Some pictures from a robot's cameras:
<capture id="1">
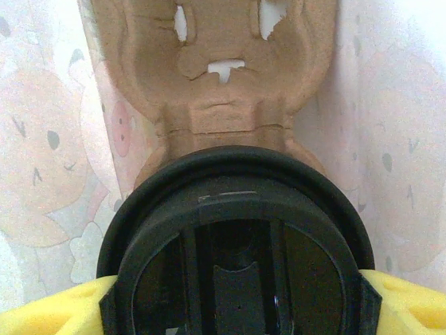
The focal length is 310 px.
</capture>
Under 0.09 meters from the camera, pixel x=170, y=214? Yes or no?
Yes

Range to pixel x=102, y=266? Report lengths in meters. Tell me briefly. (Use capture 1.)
Close to 0.093 meters.

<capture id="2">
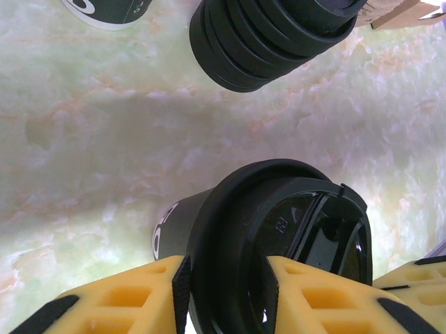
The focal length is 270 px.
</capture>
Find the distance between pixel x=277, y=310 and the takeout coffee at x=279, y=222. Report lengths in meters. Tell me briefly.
Roughly 0.033 meters.

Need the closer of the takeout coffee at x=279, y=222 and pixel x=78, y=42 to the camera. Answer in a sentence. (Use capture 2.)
It looks like the takeout coffee at x=279, y=222 is nearer.

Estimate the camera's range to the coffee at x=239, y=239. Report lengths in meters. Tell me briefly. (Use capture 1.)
Looks like 0.082 meters.

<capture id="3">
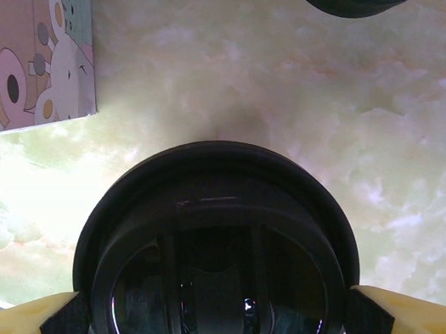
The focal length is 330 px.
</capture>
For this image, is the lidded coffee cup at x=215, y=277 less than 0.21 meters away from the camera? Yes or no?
Yes

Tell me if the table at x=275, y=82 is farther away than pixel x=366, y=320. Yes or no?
Yes

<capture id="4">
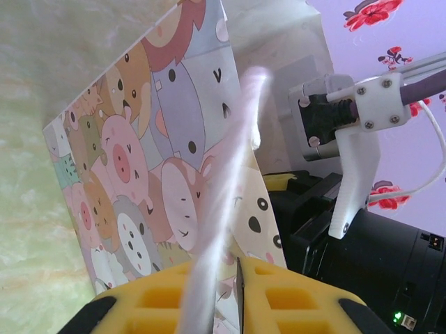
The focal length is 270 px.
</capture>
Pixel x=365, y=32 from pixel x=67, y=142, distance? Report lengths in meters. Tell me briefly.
Looks like 0.734 meters.

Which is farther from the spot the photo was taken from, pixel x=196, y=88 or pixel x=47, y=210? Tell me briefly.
Probably pixel x=47, y=210.

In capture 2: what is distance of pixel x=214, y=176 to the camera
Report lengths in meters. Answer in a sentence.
That's 0.226 meters.

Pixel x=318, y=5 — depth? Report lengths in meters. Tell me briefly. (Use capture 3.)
0.187 meters, roughly.

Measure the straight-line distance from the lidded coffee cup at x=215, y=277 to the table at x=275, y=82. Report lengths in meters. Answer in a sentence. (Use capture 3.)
They're about 0.138 meters apart.

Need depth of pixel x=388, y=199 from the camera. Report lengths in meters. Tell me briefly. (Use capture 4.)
Approximately 0.790 meters.

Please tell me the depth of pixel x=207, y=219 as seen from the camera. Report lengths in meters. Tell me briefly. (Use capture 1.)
Around 0.073 meters.

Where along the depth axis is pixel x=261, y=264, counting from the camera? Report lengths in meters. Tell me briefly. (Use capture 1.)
0.081 meters from the camera.

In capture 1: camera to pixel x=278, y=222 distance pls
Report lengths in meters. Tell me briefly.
Looks like 0.076 meters.

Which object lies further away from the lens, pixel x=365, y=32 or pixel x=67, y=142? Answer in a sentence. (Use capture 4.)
My answer is pixel x=365, y=32.

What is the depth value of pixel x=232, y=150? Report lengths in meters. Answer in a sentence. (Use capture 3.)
That's 0.100 meters.

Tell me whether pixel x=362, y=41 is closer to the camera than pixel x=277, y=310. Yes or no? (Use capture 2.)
No

